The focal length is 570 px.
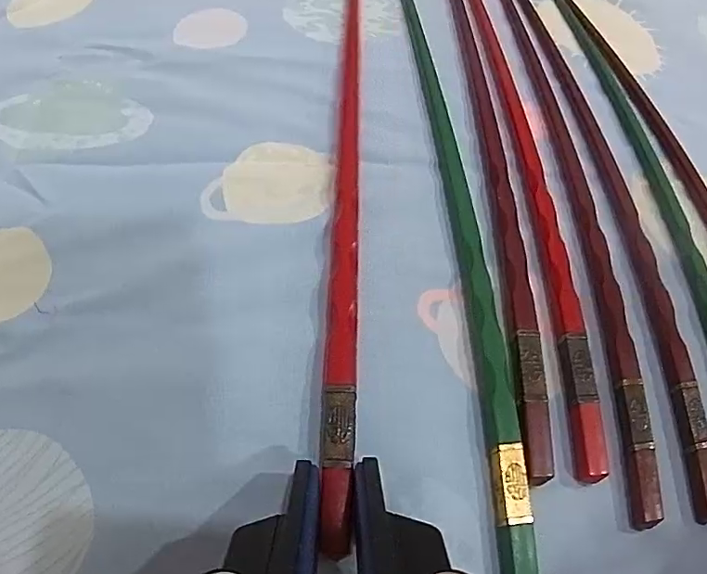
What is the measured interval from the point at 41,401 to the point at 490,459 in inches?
4.55

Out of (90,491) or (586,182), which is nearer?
(90,491)

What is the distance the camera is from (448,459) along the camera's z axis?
0.133 meters

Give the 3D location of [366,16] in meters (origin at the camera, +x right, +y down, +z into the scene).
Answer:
(0.006, -0.113, 0.220)

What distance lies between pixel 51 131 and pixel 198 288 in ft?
0.291

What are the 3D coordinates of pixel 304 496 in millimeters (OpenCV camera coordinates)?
(-9, 38, 99)

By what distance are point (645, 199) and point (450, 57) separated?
9.2 centimetres

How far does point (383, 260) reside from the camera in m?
0.160

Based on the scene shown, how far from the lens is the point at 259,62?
199 millimetres

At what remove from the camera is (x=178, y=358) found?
0.139 metres

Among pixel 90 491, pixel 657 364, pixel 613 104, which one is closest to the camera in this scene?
pixel 90 491

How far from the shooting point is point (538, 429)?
5.35 inches

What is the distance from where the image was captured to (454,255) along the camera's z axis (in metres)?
0.163

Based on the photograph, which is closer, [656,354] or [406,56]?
[656,354]

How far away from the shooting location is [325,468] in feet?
0.420

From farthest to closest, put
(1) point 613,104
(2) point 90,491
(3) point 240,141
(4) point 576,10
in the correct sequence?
(4) point 576,10
(1) point 613,104
(3) point 240,141
(2) point 90,491

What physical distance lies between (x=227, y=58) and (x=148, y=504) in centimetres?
15.8

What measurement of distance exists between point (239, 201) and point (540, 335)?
0.094 metres

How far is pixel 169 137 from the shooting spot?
6.96 inches

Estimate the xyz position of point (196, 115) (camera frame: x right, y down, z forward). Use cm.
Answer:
(-5.3, -5.9, 18.3)

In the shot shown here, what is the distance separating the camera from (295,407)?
13.6 cm

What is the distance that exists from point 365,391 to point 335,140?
8.5 cm

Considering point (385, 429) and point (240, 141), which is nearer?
point (385, 429)
